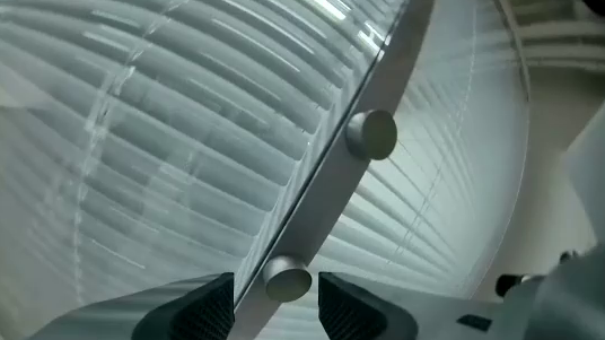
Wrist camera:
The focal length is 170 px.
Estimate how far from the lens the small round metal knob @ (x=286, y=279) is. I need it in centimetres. About 9.4 cm.
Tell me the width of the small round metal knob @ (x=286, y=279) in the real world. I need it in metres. About 0.026 m across.
